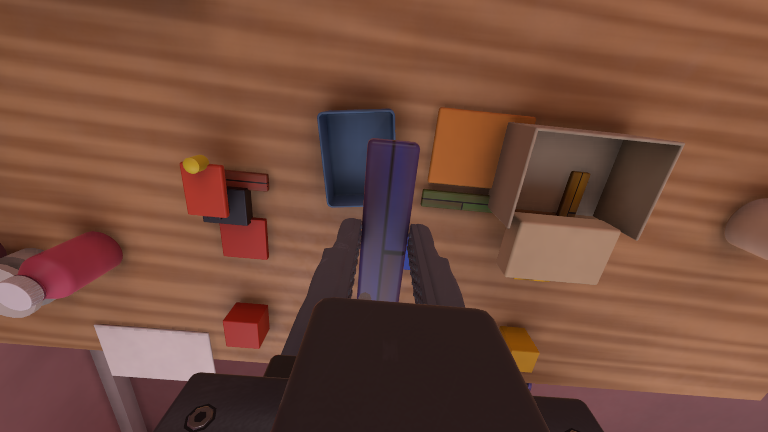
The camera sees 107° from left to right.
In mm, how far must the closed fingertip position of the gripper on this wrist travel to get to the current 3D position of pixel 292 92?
322

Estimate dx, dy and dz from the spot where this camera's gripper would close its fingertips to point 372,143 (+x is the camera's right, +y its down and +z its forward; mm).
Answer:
(-6, -48, -21)

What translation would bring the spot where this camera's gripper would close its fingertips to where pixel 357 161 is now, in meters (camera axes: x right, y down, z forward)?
(-0.041, -0.093, 0.264)

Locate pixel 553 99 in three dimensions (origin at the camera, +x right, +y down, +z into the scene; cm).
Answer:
(23.8, -16.4, 40.1)

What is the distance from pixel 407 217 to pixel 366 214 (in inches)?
0.93

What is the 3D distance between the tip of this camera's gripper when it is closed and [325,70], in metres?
0.314

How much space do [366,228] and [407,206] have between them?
27mm

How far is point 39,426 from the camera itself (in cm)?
128.4

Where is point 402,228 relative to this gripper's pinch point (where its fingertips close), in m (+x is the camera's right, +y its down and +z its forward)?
(0.010, -0.003, -0.002)

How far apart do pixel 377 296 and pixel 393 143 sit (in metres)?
0.097

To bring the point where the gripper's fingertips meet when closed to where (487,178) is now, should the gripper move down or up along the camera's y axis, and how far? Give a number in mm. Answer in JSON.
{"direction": "up", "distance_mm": 68}

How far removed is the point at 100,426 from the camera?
1592mm

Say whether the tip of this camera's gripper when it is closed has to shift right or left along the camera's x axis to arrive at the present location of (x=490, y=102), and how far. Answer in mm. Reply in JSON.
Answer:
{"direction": "right", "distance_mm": 150}

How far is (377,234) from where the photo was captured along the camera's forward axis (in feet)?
0.549

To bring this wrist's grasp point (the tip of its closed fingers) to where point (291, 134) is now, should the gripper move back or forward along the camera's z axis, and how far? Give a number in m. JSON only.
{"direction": "forward", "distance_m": 0.252}

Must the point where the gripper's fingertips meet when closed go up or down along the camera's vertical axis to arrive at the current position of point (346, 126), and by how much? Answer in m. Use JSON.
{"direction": "up", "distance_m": 0.140}

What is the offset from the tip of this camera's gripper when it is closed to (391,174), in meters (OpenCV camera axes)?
(0.004, -0.033, -0.015)

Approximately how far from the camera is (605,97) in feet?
1.310

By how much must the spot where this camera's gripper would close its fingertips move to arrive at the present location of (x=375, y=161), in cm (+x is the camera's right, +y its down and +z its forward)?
(-0.5, -4.0, -1.7)

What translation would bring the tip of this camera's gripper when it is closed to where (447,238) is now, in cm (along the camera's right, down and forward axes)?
(10.7, 2.7, 31.5)
